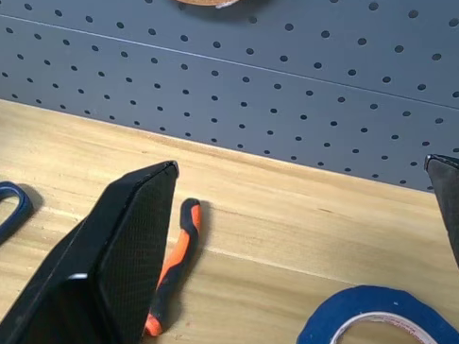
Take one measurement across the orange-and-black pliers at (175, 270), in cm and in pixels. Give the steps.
Real size ~ 9.6 cm
Edge pixels: (155, 335), (197, 200)
Size in the image = sqrt((197 - 155)**2 + (335 - 200)**2) = 141 px
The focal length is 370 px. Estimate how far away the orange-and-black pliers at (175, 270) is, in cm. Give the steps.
Depth = focal length * real size / size in the image = 370 * 9.6 / 141 = 25.2 cm
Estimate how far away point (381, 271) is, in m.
0.27
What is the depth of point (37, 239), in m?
0.26
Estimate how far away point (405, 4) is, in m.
0.21
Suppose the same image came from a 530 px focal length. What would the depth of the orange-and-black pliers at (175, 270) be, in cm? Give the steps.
Depth = focal length * real size / size in the image = 530 * 9.6 / 141 = 36.1 cm
